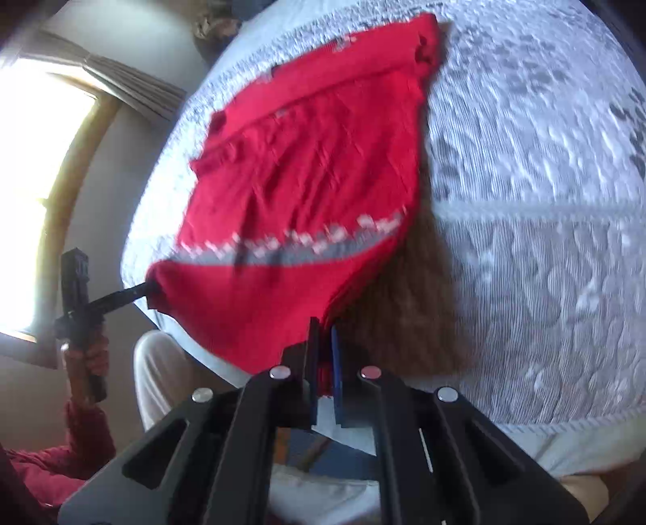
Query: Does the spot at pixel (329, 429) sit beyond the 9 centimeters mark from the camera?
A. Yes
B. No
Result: A. Yes
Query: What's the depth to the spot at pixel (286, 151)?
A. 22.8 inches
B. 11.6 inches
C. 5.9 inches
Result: B. 11.6 inches
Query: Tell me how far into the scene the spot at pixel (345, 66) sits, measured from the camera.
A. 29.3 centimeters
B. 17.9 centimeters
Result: A. 29.3 centimeters
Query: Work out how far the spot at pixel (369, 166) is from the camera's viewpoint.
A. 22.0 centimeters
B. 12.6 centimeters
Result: A. 22.0 centimeters
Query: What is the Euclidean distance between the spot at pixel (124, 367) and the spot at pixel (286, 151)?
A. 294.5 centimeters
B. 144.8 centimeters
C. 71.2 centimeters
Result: B. 144.8 centimeters
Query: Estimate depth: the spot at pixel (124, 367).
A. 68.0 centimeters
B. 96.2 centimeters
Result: B. 96.2 centimeters
